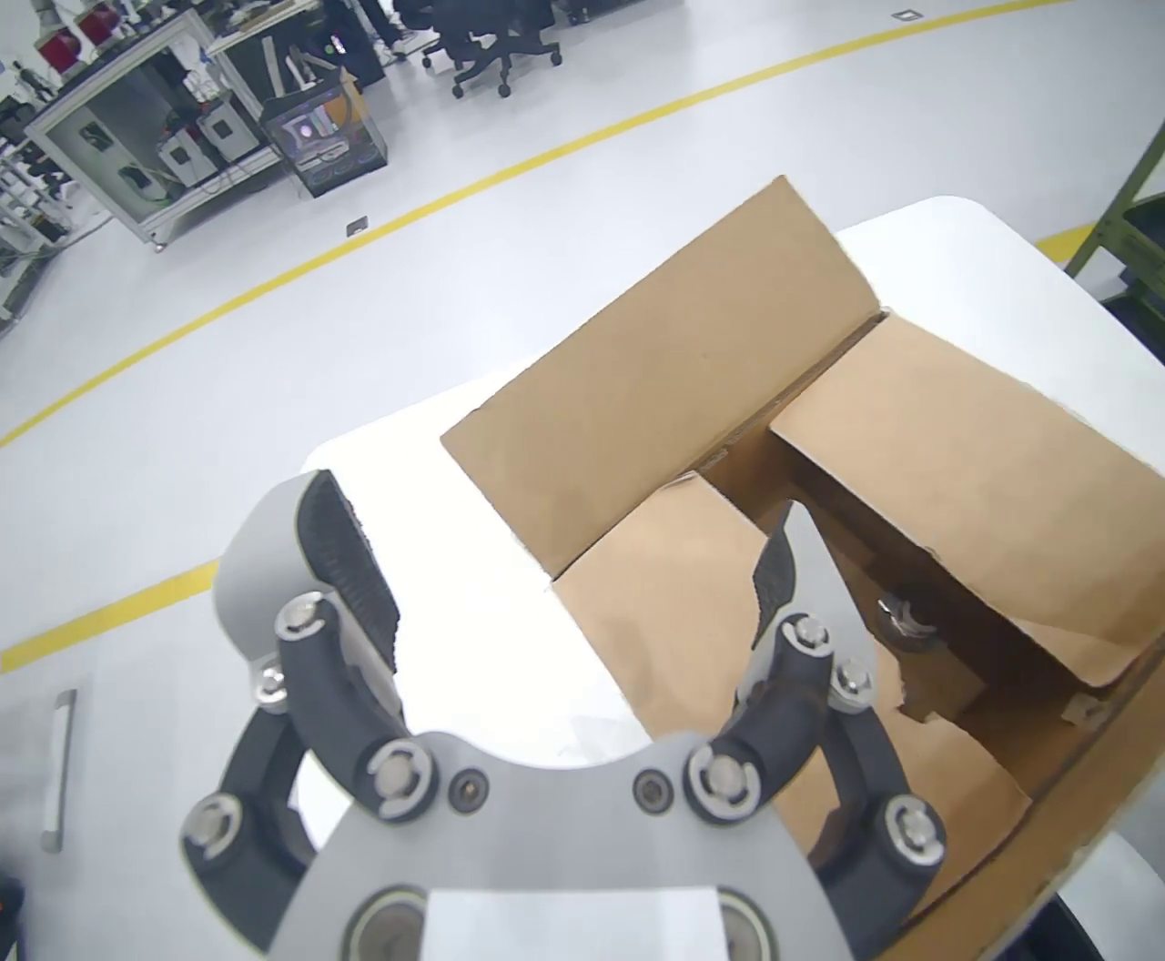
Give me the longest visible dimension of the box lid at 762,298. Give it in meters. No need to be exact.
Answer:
0.29 meters.
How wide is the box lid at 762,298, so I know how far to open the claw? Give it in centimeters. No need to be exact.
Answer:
12 centimeters.
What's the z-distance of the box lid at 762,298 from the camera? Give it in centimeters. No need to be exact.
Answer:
28 centimeters.
